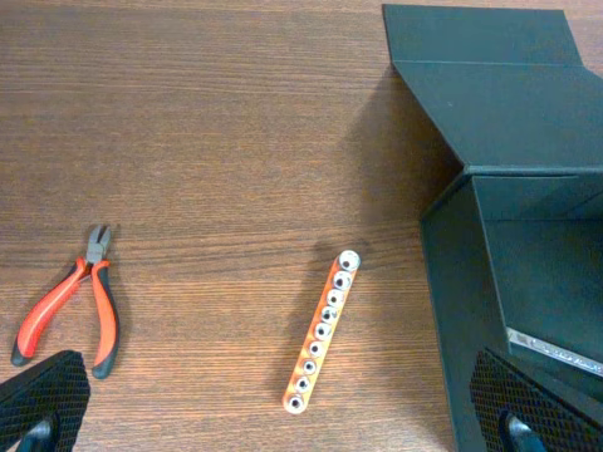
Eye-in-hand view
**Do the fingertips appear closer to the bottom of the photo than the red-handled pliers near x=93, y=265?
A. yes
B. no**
A

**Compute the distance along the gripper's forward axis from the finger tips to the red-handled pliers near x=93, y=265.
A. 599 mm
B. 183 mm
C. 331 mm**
B

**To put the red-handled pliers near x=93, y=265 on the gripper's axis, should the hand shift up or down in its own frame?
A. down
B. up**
A

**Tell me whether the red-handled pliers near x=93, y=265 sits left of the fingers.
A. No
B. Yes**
B

